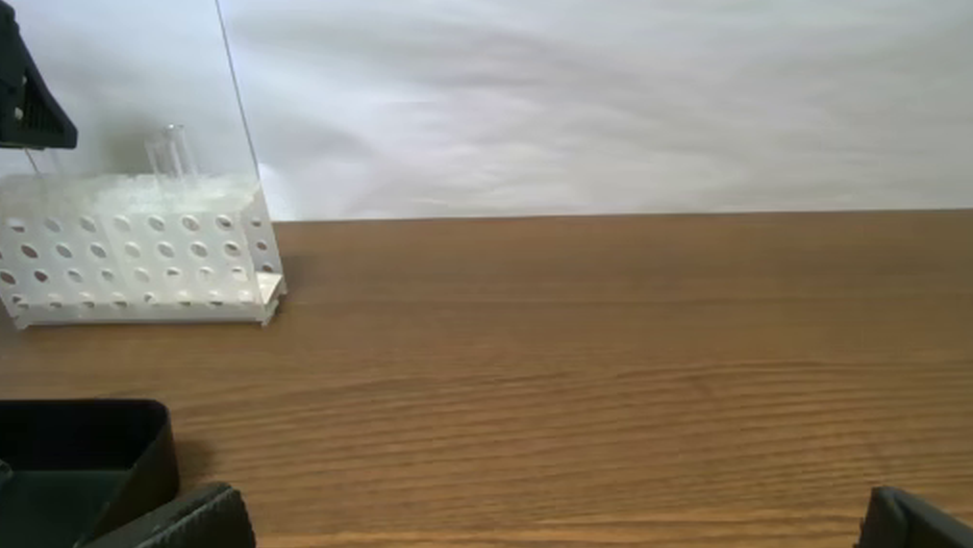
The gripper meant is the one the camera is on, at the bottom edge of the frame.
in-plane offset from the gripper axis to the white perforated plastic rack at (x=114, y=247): left 11.9in, then down 3.0in
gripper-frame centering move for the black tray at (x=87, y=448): left 9.9in, then down 5.4in
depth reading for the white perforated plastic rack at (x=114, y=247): 16.7in
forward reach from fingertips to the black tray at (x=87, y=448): 7.2in
